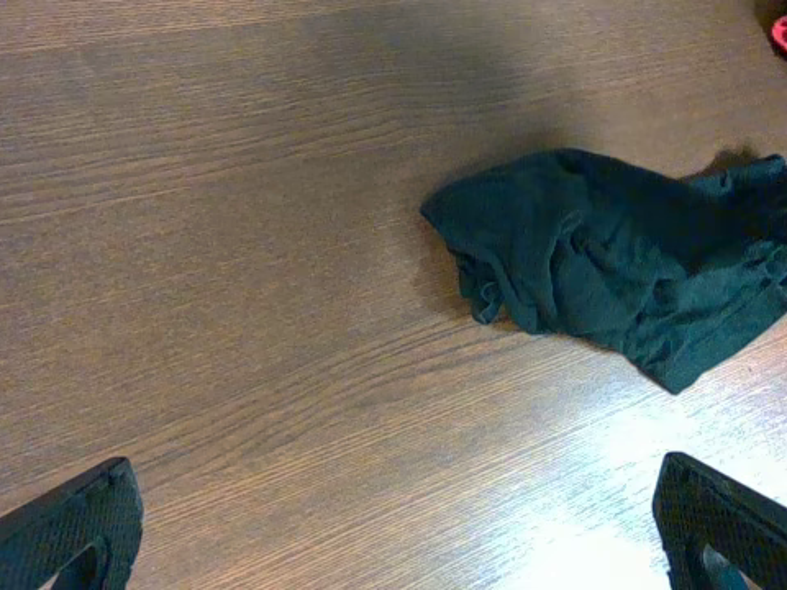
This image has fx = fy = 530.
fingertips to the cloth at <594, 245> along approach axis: 27 cm
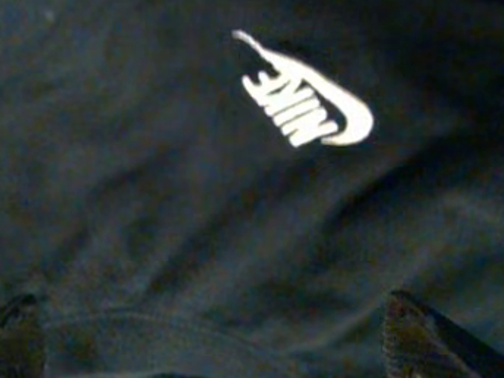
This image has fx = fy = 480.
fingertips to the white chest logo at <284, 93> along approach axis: 7 cm
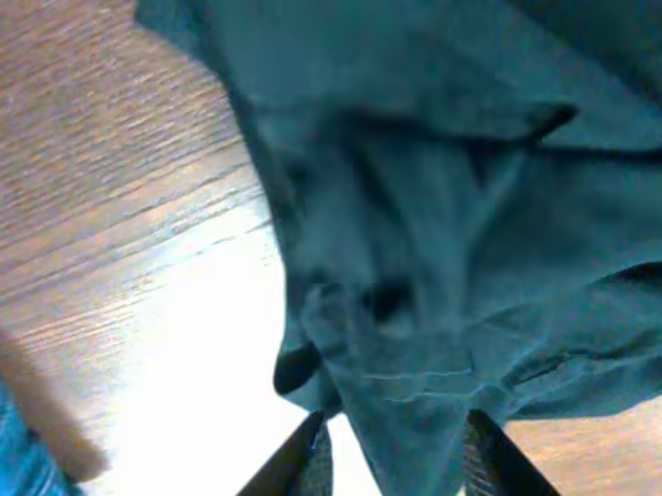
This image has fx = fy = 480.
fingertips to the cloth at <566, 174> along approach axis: 6 cm
